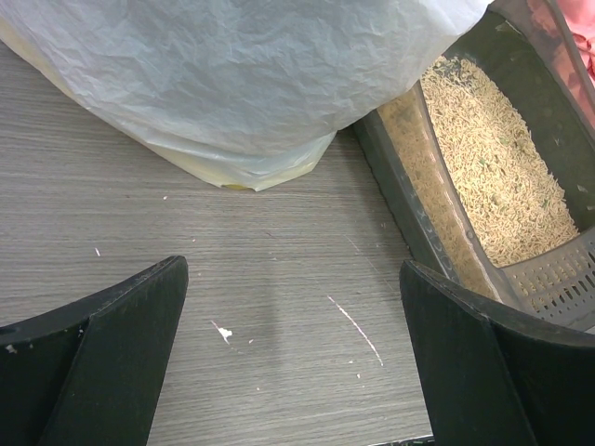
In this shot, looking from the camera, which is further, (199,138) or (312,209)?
(312,209)

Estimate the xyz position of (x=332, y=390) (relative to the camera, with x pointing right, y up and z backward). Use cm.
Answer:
(3.0, -13.8, -30.0)

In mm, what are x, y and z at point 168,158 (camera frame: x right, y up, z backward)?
(-107, 56, -301)

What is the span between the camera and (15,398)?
0.060 meters

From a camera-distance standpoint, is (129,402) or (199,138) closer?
(129,402)

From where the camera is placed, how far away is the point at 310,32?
0.516 feet

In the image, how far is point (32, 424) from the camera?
66 mm

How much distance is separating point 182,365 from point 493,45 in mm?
491

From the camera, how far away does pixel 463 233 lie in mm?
279

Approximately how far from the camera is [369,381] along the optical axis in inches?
12.24

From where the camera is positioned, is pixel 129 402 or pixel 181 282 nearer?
pixel 129 402

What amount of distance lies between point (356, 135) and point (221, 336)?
23.7 cm

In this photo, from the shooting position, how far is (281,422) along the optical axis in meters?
0.283

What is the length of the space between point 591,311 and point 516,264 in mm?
75

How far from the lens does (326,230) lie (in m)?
0.342

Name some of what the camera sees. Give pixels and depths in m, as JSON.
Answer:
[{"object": "bin", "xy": [233, 84], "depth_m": 0.181}, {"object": "table", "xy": [279, 279], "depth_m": 0.316}]

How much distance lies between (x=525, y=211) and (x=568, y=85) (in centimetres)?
14.3

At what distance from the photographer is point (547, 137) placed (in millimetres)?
424
